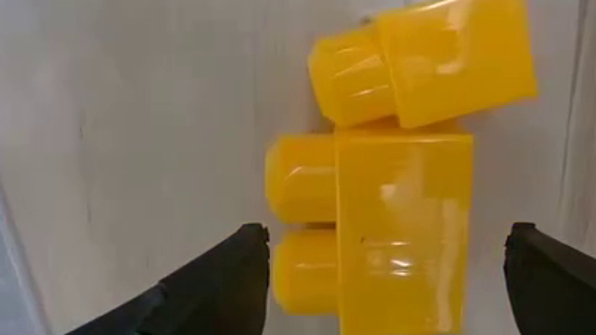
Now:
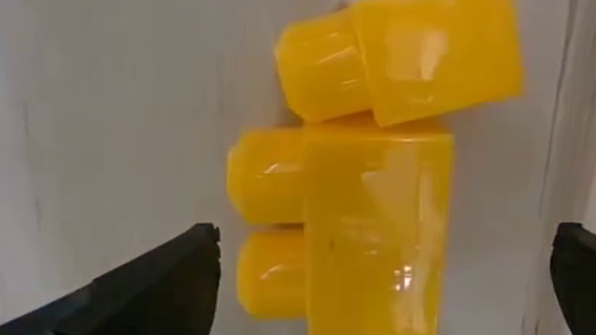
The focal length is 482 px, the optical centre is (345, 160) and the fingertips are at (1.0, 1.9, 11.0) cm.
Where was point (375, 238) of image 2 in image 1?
[401, 236]
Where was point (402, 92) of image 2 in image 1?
[424, 97]
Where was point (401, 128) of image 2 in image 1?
[423, 130]
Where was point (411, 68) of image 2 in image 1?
[431, 75]
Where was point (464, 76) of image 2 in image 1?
[481, 81]
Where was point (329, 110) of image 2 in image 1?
[358, 115]
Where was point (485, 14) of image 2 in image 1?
[499, 23]
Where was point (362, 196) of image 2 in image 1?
[388, 195]
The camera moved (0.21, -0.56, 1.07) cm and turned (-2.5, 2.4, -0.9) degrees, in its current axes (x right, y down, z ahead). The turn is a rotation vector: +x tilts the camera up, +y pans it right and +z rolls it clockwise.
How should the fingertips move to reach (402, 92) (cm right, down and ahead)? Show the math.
Same point in image 1: (424, 97)
Lens distortion: small
Corrected for the turn = (424, 97) rotated by (2.5, -2.4, 0.9) degrees = (405, 77)
Shift in y = 77 − 92 = -15 px
Pixels from centre = 77 − 160 = -83 px
Depth = (focal length × move down − pixels from centre × move ahead) / shift = (482 × (-0.56) − (-83) × 1.07) / (-15) = (-269.92 − (-88.81)) / (-15) = -181.11 / (-15) = 12.1 cm
Right of the camera = (x − centre x) × depth / focal length = (402 − 345) × 12.1 / 482 = 1.4 cm
Down from the camera = (y − centre y) × depth / focal length = (92 − 160) × 12.1 / 482 = -1.7 cm
From the fingertips = (right, down, depth) − fingertips = (1.4, -1.7, 12.1) − (1.0, 1.9, 11.0) = (0.4, -3.6, 1.1) cm
Between the fingers? no
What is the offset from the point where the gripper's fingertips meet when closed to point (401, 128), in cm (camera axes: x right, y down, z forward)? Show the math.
Same point in image 1: (423, 130)
Lens distortion: small
Corrected for the turn = (423, 130) rotated by (2.5, -2.4, 0.9) degrees = (403, 110)
Shift in y = 110 − 128 = -18 px
Pixels from centre = 110 − 160 = -50 px
Depth = (focal length × move down − pixels from centre × move ahead) / shift = (482 × (-0.56) − (-50) × 1.07) / (-18) = (-269.92 − (-53.5)) / (-18) = -216.42 / (-18) = 12.0 cm
Right of the camera = (x − centre x) × depth / focal length = (401 − 345) × 12.0 / 482 = 1.4 cm
Down from the camera = (y − centre y) × depth / focal length = (128 − 160) × 12.0 / 482 = -0.8 cm
From the fingertips = (right, down, depth) − fingertips = (1.4, -0.8, 12.0) − (1.0, 1.9, 11.0) = (0.4, -2.7, 1.0) cm
Between the fingers? no
